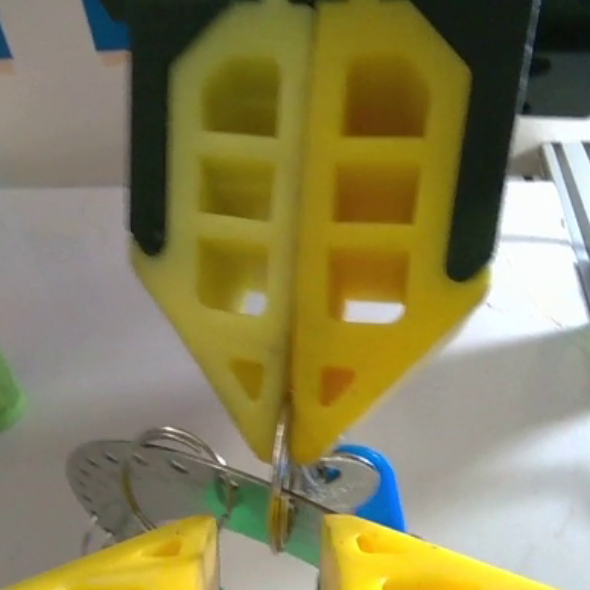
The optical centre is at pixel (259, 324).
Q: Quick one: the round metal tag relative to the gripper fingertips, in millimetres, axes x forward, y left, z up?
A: (19, 29, 6)
